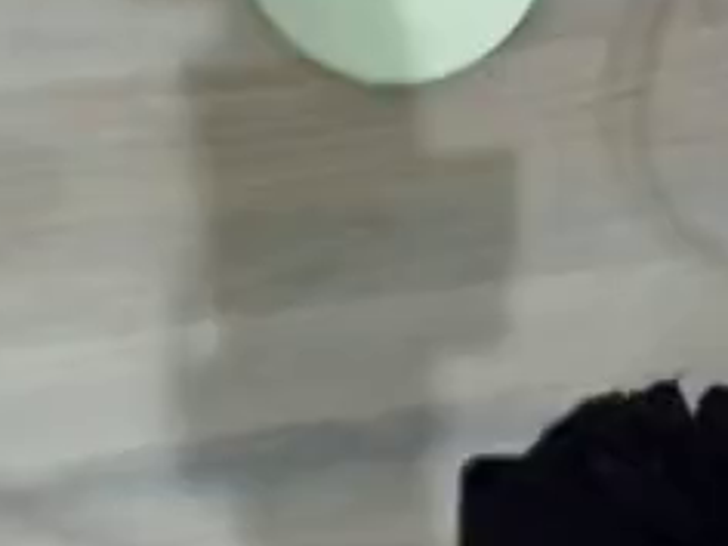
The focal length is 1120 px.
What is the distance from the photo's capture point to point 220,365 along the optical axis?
1.422 ft

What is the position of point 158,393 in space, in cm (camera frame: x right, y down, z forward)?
(-7.8, 4.6, 43.2)

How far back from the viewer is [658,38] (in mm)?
437

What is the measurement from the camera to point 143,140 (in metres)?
0.412

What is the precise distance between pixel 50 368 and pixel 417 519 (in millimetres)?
158

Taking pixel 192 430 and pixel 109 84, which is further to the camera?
pixel 192 430

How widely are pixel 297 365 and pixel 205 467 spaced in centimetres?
5.4

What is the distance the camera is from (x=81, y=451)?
0.431 metres

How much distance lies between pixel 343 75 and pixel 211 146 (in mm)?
55

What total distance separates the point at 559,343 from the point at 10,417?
215 mm

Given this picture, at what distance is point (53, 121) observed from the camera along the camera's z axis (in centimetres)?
40.6

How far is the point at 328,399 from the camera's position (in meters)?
0.443

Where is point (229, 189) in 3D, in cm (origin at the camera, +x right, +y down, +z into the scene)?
(-4.9, -3.0, 42.1)

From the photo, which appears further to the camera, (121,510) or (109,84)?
(121,510)

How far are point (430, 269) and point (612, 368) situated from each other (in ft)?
0.297

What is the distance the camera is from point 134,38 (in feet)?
1.329

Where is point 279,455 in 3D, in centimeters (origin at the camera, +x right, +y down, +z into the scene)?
(-3.3, 7.2, 44.5)

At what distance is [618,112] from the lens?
440 mm

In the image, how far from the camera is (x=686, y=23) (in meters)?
0.438

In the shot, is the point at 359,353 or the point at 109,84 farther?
the point at 359,353

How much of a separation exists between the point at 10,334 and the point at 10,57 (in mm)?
99
